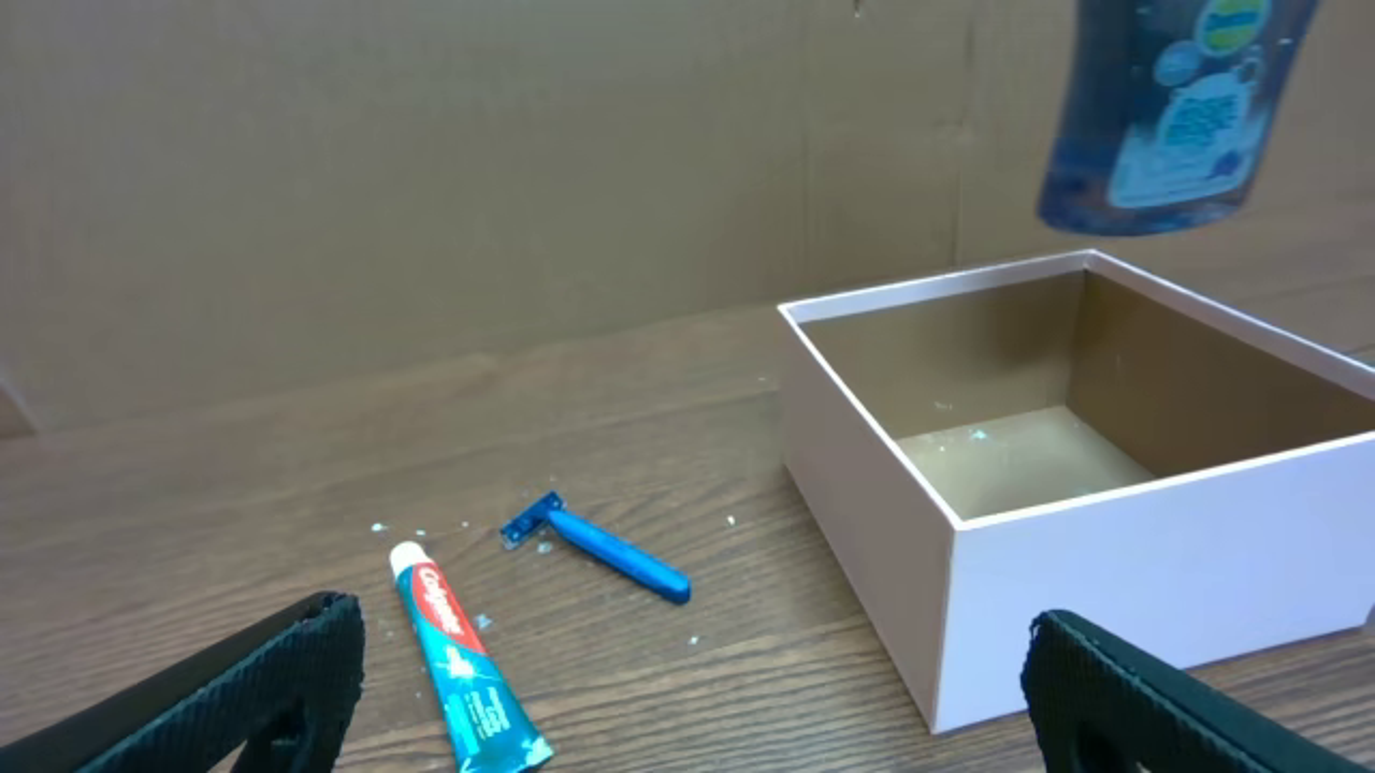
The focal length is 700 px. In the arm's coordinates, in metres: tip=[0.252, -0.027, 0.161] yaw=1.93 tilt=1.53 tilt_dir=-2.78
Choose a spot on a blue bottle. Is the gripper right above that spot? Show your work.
Blue bottle: at (1171, 108)
Where the gripper would land: below the picture
Error right in the picture ~ 0.180 m
Error up in the picture ~ 0.205 m
Picture right, in the arm's axes = (cos(yaw), sin(yaw)) = (cos(1.93), sin(1.93)) = (-0.352, 0.936)
Picture up, in the arm's axes = (-sin(yaw), cos(yaw)) = (-0.936, -0.352)
Move = error right * picture right + error up * picture up = 0.180 * (-0.352, 0.936) + 0.205 * (-0.936, -0.352) = (-0.255, 0.096) m
New position = tip + move = (0.252, -0.027) + (-0.255, 0.096) = (-0.003, 0.069) m
Length of the move = sqrt((-0.255)**2 + 0.096**2) = 0.272 m
Lined up (within 0.02 m)? 0.272 >= 0.02, so no
